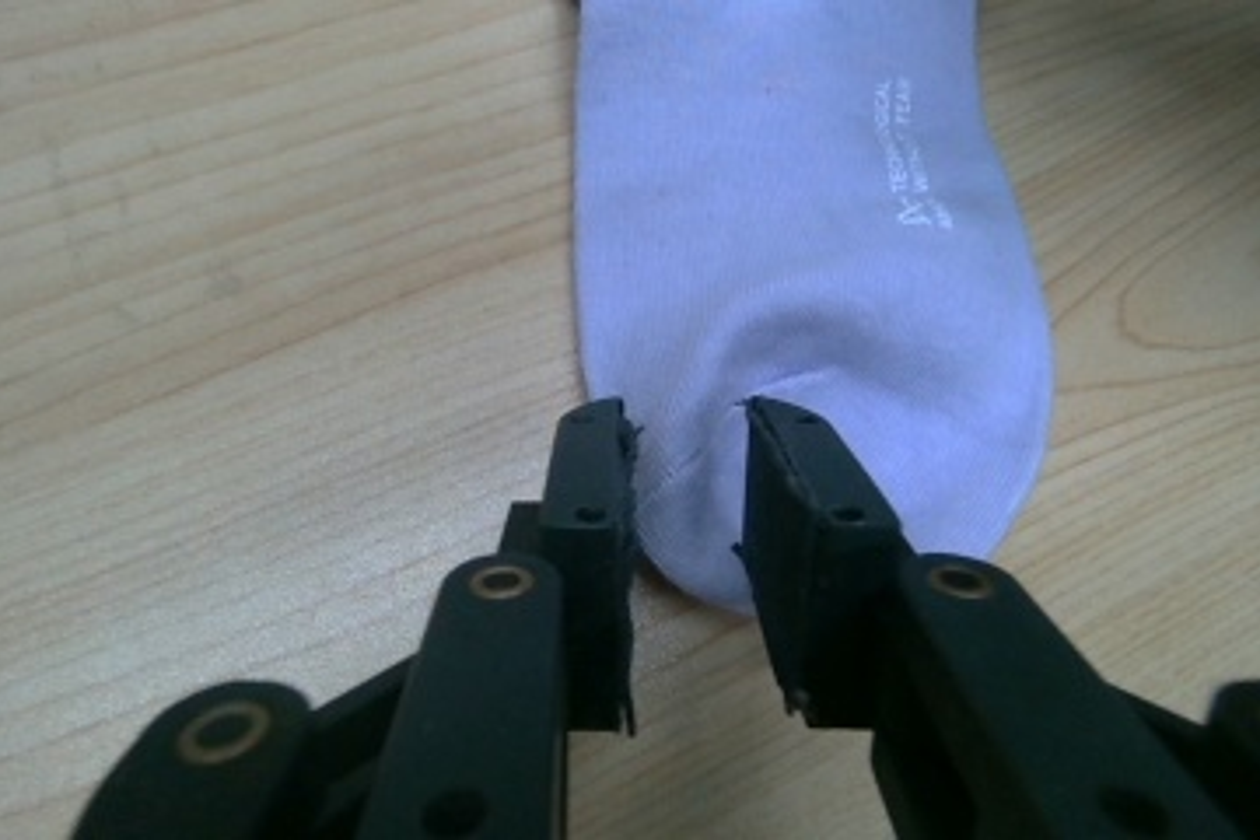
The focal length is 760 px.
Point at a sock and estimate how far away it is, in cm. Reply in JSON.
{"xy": [806, 271], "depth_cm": 10.8}
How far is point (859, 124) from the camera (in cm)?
13.3
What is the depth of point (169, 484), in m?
0.114
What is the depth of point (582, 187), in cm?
13.8
